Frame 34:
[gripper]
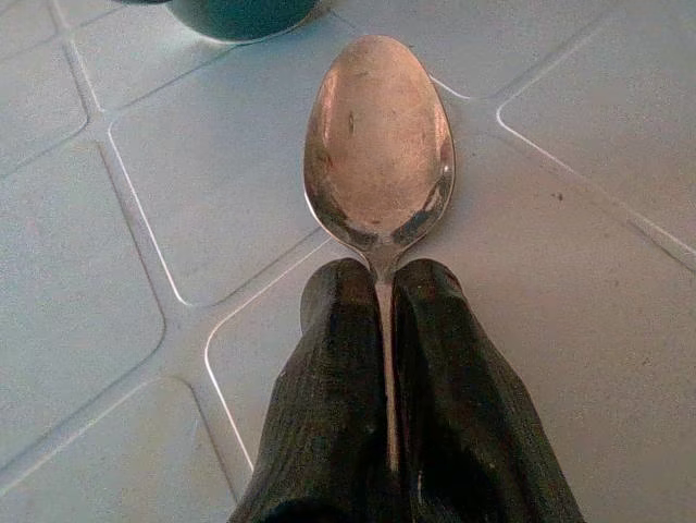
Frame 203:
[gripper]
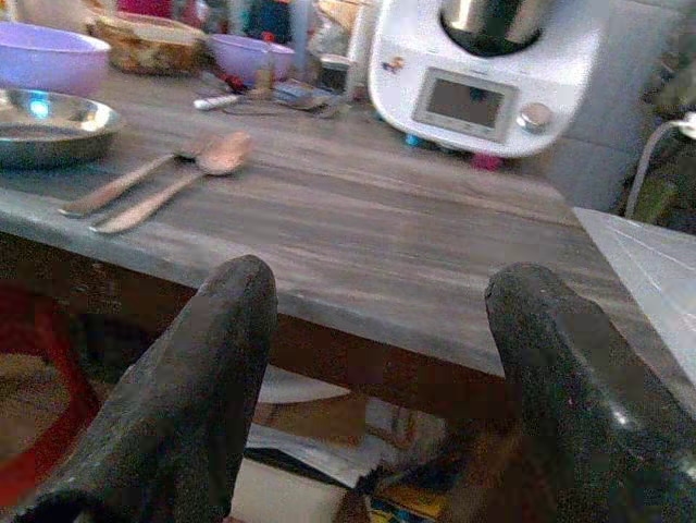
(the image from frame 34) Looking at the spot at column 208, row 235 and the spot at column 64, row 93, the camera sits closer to the spot at column 208, row 235.
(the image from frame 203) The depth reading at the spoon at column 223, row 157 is 39.1 cm.
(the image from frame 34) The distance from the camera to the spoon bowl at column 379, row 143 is 12.5 cm.
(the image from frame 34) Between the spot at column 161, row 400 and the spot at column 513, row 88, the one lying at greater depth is the spot at column 513, row 88.
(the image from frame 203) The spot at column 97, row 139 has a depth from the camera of 32.9 cm.
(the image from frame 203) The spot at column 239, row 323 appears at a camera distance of 7.6 cm.
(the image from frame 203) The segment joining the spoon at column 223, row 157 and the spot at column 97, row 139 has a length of 9.9 cm.
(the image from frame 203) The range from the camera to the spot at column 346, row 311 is 25.7 cm.
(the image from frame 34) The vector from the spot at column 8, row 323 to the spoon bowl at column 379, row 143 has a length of 11.4 cm.
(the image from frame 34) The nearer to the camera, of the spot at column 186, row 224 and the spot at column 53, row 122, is the spot at column 186, row 224.
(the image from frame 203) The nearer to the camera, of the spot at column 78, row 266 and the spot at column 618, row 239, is the spot at column 78, row 266.
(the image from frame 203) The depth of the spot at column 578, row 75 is 58.6 cm.
